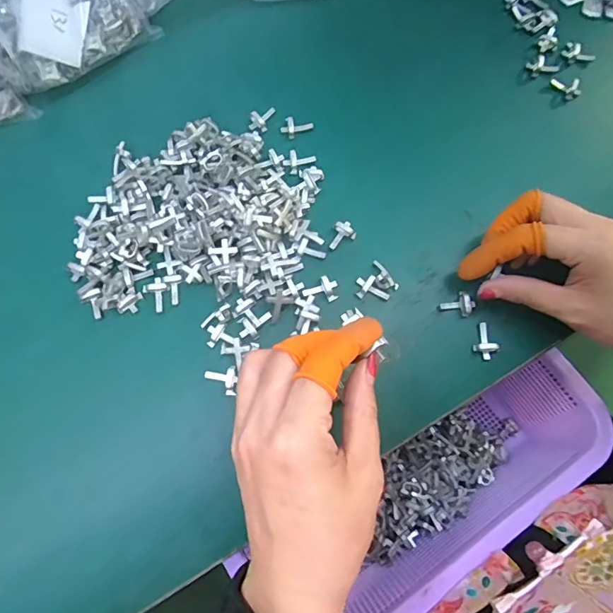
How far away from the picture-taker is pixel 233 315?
307 mm

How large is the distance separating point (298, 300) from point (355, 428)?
110 mm

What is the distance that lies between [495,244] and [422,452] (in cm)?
18.7

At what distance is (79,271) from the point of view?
0.305 meters

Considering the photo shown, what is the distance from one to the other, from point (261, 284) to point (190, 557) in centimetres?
17.5

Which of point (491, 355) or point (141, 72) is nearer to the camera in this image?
point (491, 355)

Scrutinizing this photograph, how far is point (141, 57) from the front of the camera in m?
0.360

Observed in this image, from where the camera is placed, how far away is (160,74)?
0.354m

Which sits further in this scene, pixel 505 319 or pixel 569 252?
pixel 505 319

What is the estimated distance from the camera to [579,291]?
0.916 feet

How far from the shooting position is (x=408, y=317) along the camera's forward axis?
31.7cm

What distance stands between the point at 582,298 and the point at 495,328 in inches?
2.20

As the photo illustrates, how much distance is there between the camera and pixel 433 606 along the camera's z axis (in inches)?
12.28

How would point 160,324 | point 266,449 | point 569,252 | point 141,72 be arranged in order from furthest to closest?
point 141,72
point 160,324
point 569,252
point 266,449

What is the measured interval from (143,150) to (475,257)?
0.817 ft

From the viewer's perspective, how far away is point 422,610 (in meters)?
0.311

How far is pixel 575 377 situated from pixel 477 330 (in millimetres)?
123

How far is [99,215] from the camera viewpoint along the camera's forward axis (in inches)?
12.44

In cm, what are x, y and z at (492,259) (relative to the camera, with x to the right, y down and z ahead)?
(11.9, -3.0, 29.4)

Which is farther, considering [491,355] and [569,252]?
[491,355]

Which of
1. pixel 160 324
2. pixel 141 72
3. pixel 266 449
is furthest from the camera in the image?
pixel 141 72

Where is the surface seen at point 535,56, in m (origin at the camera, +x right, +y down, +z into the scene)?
(0.185, -0.202, 0.367)

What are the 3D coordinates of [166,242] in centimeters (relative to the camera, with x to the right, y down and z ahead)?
(-9.7, -4.4, 31.0)
